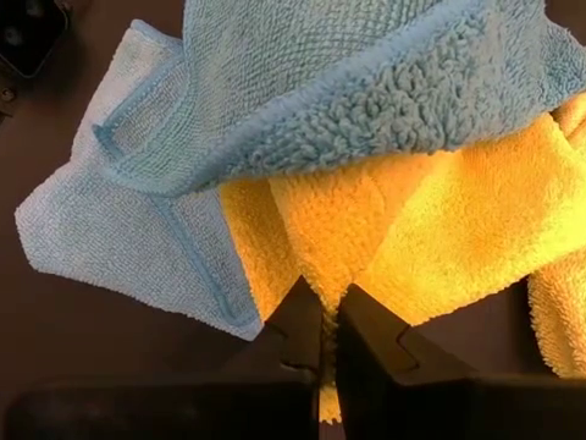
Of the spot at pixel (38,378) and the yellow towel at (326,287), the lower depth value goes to the yellow towel at (326,287).
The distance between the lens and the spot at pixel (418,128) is 0.094 meters.
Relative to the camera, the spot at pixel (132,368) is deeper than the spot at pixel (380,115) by 0.095 meters.
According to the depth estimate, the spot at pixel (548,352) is 0.188 meters from the camera.
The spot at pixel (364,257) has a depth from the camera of 0.100 meters.
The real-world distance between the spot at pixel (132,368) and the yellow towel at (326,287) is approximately 0.137 meters.
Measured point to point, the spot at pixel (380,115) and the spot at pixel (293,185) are 0.026 meters apart.
